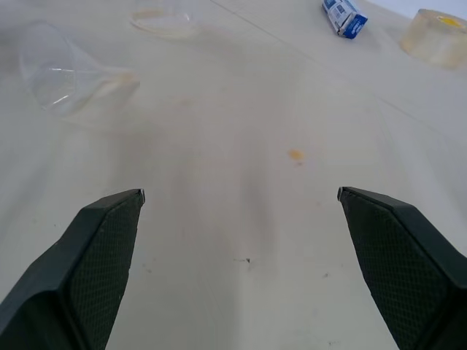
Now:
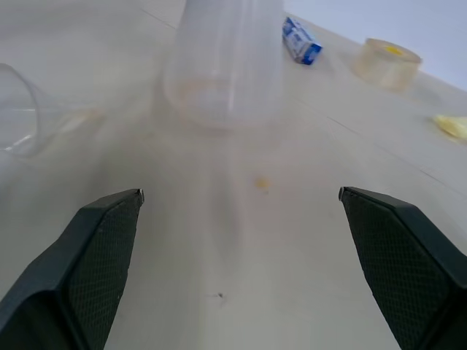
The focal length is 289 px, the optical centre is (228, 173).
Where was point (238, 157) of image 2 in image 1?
[273, 127]
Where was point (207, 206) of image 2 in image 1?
[239, 173]
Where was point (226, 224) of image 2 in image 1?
[257, 191]
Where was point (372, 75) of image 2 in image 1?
[422, 51]
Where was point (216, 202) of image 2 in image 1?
[248, 169]
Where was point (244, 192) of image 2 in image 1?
[277, 161]
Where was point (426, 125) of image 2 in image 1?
out of view
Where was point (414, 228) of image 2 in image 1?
on the gripper
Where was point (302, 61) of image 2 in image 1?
[344, 34]
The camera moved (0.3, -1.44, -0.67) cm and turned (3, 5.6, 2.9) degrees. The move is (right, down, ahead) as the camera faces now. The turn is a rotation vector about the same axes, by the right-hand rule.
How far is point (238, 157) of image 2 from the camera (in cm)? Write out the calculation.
Same point in image 1: (273, 127)
Lens distortion: small
Corrected for the turn = (273, 127) rotated by (-3, -5.6, -2.9) degrees = (242, 141)
Disparity in y = 141 - 157 = -16 px
Pixels from centre = 141 - 173 = -32 px
Depth = (focal length · move down - pixels from centre · move ahead) / disparity = (289 · (-1.44) - (-32) · (-0.67)) / (-16) = (-416.16 - 21.44) / (-16) = -437.6 / (-16) = 27.4 cm
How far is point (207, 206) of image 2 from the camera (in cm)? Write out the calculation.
Same point in image 1: (239, 173)
Lens distortion: small
Corrected for the turn = (239, 173) rotated by (-3, -5.6, -2.9) degrees = (211, 188)
Disparity in y = 188 - 206 = -18 px
Pixels from centre = 188 - 173 = 15 px
Depth = (focal length · move down - pixels from centre · move ahead) / disparity = (289 · (-1.44) - 15 · (-0.67)) / (-18) = (-416.16 - (-10.05)) / (-18) = -406.11 / (-18) = 22.6 cm
